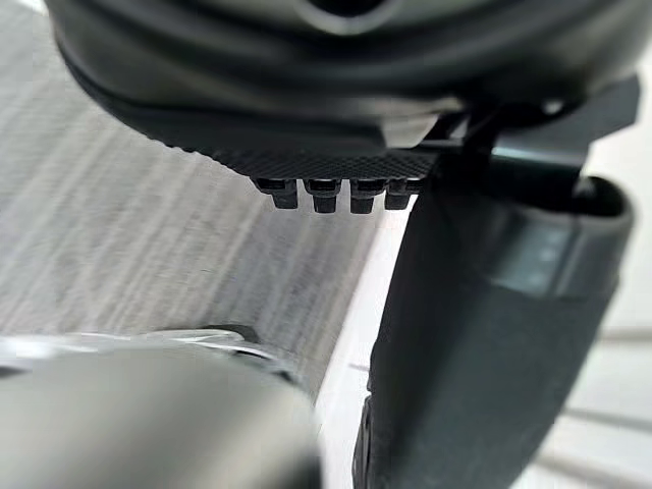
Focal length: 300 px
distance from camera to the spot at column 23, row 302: 0.51 metres
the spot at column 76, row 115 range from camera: 0.59 metres
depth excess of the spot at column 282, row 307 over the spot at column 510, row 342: 0.58 metres
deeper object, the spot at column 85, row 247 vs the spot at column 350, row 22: The spot at column 85, row 247
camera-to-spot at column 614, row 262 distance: 0.04 metres
